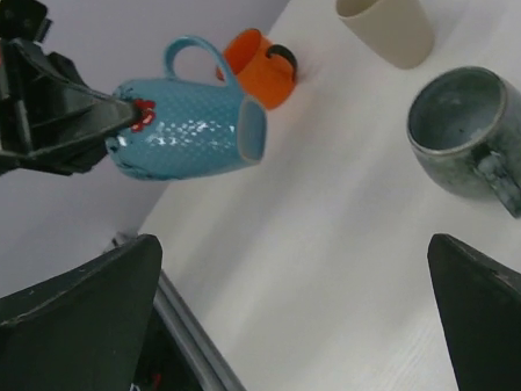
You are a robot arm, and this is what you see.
**Question:** Align with the beige tumbler: left or right?
Options: left | right
**Answer:** right

**Question:** Does the end effector have to travel left to line up with the light blue cup?
Options: Yes | No
**Answer:** Yes

**Question:** Need the left-right offset of the breakable grey mug wrt the fingertips.
Options: left 6 inches | right 6 inches
**Answer:** right 6 inches

**Question:** Report the distance the light blue cup lies ahead of the fingertips along the gripper's heading.
Options: 3 inches | 6 inches
**Answer:** 6 inches

**Question:** What advance is still needed to bring the fingertips level with the beige tumbler?
Options: 9 inches | 19 inches | 13 inches | 7 inches
**Answer:** 13 inches

